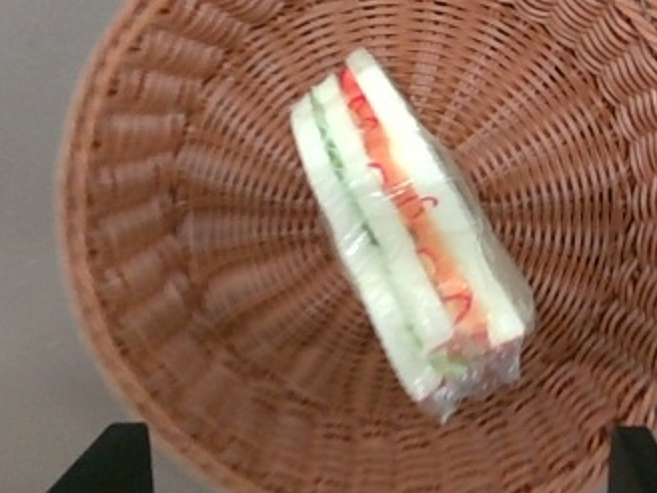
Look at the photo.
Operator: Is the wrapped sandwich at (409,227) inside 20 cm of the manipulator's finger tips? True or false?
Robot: True
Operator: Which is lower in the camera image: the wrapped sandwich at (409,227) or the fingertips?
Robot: The fingertips
